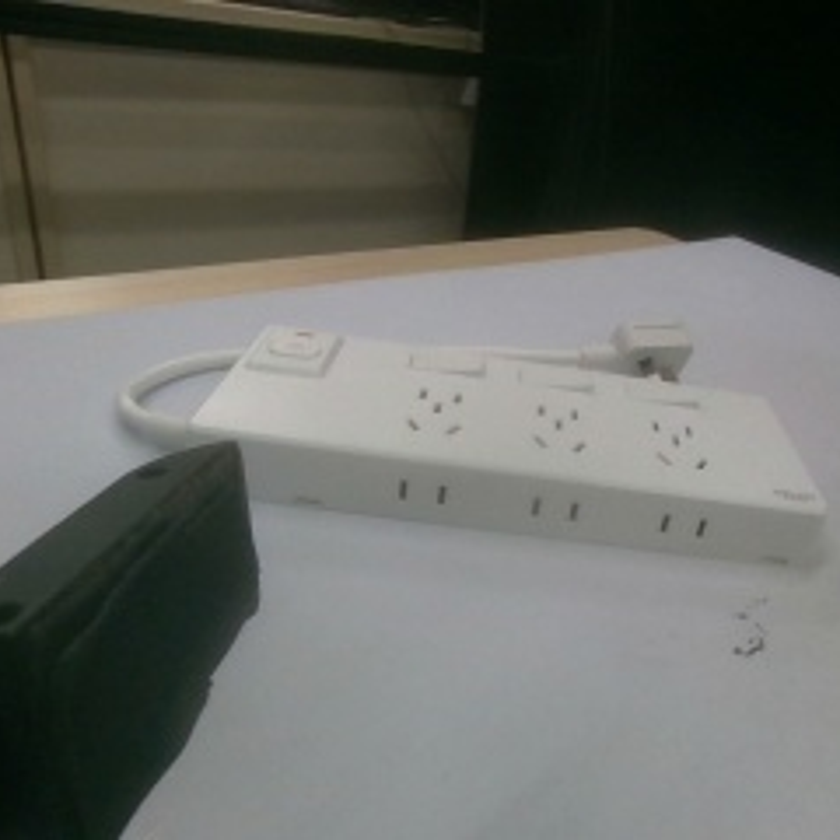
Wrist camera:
The distance from the camera to the power strip at (449, 435) is 26 cm.
The physical length of the power strip at (449, 435) comes to roughly 21 cm.
